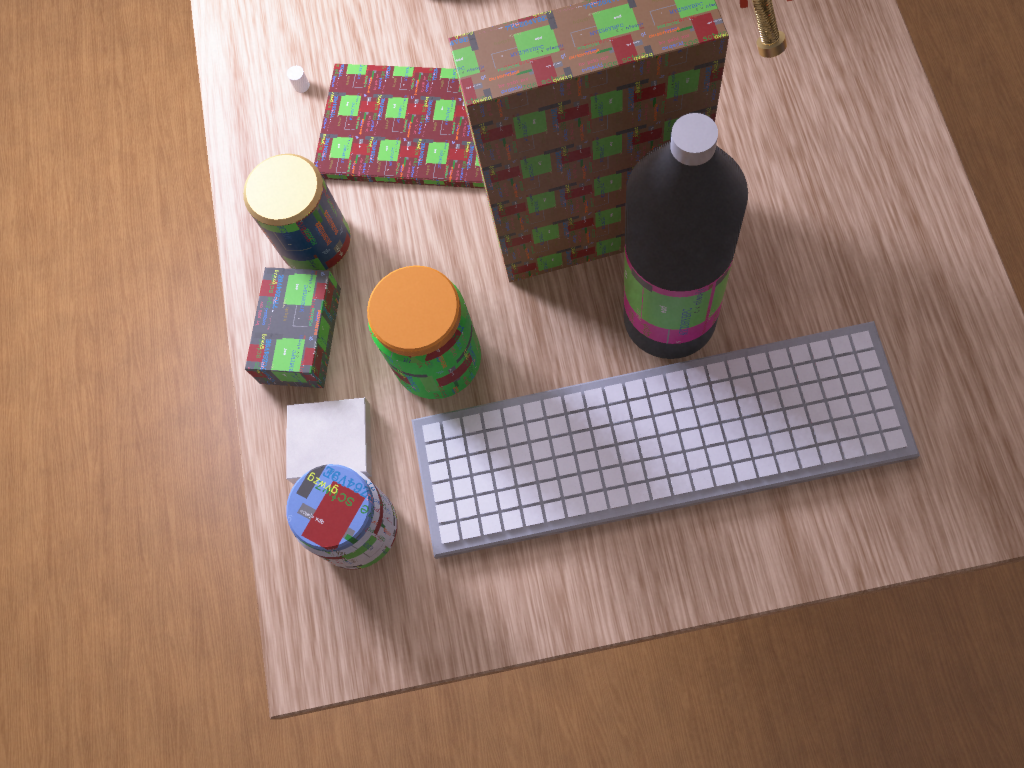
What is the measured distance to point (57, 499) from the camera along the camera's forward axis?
5.690 ft

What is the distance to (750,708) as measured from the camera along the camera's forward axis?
151.6 cm

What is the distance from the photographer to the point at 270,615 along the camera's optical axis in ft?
2.92

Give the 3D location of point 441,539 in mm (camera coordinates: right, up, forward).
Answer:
(-62, -137, 881)

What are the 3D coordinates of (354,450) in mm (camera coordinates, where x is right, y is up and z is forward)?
(-144, -61, 911)

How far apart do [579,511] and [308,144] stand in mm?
485

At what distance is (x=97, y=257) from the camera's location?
1.88 meters

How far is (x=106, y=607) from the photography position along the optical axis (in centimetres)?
166.4

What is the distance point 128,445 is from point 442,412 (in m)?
1.02

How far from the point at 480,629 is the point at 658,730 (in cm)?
76.4

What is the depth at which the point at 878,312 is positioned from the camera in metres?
0.93

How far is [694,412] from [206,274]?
4.003 feet

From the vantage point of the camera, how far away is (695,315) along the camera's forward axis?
83.7 cm

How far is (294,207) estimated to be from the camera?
0.90 meters

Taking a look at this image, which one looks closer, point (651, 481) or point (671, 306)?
point (671, 306)

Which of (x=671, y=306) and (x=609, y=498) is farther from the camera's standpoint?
(x=609, y=498)

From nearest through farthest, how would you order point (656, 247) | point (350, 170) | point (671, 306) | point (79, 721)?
1. point (656, 247)
2. point (671, 306)
3. point (350, 170)
4. point (79, 721)
